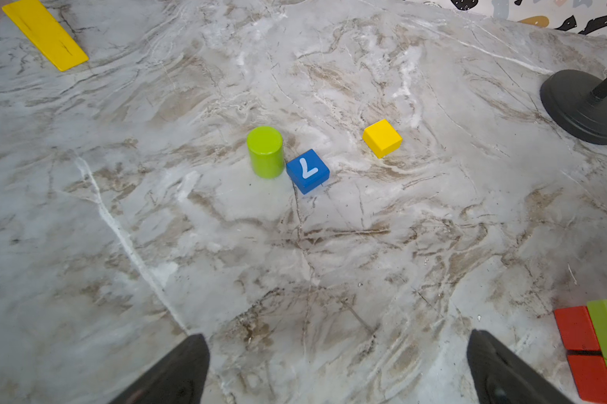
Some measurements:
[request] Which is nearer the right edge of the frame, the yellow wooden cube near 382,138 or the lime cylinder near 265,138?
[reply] the yellow wooden cube
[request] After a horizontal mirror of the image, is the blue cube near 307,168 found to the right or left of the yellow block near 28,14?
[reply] left
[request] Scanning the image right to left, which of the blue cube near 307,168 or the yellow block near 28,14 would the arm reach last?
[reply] the yellow block
